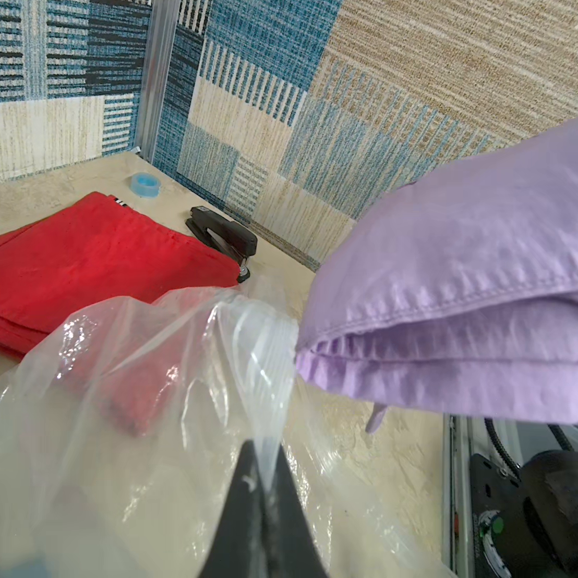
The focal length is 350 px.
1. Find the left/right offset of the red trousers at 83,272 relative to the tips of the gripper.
The lateral offset of the red trousers at 83,272 from the gripper fingertips is 22.3 centimeters to the left.
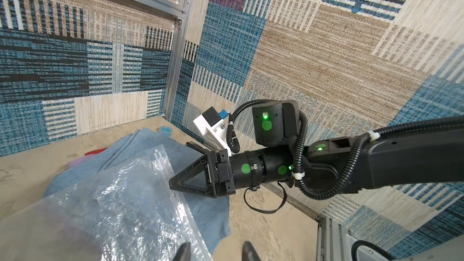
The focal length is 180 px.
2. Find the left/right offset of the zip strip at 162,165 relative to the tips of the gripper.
The lateral offset of the zip strip at 162,165 from the gripper fingertips is 9.9 centimeters to the left.
